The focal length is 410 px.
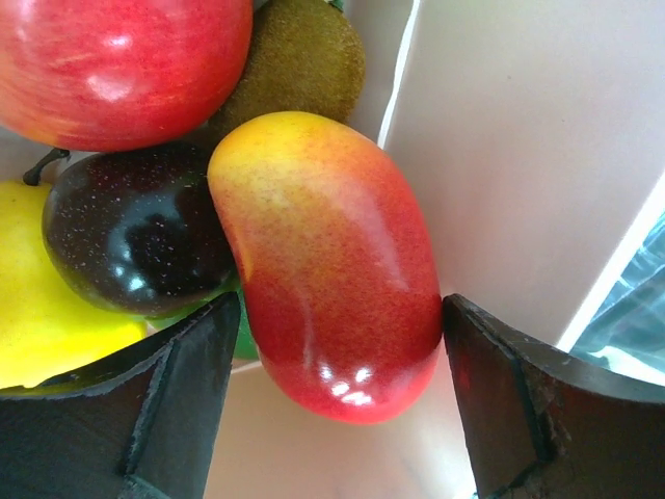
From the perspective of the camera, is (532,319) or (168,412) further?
(532,319)

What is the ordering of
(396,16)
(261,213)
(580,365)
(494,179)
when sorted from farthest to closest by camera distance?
(396,16), (494,179), (261,213), (580,365)

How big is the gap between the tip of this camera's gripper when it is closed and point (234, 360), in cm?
7.4

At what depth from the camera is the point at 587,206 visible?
0.110 m

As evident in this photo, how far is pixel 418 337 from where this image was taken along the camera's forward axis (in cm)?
12.0

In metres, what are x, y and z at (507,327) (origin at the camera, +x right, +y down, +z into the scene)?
(0.045, 0.020, 0.106)

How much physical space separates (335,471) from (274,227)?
121 millimetres

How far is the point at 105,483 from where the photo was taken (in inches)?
2.75

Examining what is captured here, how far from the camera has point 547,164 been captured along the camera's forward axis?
0.390 feet

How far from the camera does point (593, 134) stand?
0.108 metres

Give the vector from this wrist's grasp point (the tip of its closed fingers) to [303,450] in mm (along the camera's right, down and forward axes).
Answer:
(-16, 68, 27)

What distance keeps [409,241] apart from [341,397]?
0.164 ft

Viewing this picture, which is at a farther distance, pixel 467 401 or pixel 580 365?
pixel 467 401

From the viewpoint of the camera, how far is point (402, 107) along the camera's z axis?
0.163 metres

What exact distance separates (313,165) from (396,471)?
0.142 m

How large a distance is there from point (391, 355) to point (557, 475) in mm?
52

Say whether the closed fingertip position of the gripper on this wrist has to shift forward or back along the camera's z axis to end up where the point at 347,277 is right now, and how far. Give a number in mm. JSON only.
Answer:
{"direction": "back", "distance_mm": 40}

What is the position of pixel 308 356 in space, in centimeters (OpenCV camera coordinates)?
(-0.8, 3.0, 11.5)

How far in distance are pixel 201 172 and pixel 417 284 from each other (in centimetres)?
7.4

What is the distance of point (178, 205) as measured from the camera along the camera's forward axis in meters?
0.119

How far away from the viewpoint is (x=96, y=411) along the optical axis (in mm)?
64

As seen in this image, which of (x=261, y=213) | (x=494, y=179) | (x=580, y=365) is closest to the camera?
(x=580, y=365)

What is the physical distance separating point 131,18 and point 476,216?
0.374 ft

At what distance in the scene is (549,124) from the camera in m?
0.118

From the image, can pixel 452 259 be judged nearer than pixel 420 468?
Yes

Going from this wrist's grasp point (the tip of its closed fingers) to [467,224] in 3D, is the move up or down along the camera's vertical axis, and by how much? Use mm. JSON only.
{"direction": "up", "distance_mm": 28}

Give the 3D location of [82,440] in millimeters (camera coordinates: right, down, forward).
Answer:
(-39, 29, 61)
